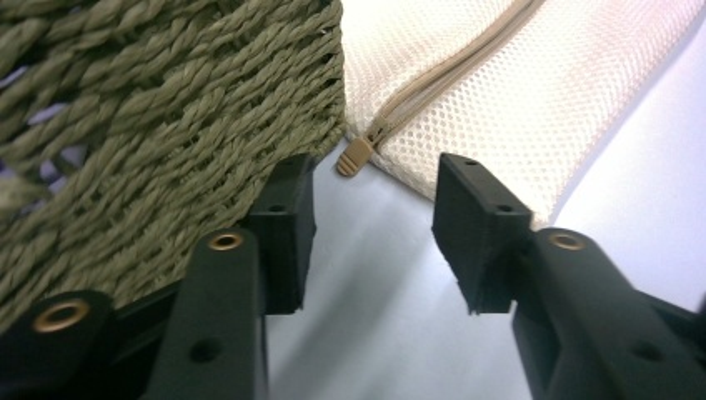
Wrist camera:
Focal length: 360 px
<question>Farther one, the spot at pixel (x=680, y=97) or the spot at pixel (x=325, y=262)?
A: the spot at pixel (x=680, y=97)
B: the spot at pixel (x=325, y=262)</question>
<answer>A</answer>
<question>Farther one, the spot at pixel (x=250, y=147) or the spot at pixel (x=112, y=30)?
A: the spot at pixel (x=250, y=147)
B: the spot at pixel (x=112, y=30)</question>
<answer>A</answer>
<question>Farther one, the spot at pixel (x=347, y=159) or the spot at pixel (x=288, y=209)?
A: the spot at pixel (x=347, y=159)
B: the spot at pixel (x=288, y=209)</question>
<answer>A</answer>
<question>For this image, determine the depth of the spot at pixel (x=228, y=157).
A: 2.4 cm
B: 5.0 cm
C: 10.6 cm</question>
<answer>C</answer>
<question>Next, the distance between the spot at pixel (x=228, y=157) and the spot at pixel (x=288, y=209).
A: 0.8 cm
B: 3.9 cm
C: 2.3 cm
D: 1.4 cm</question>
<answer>B</answer>
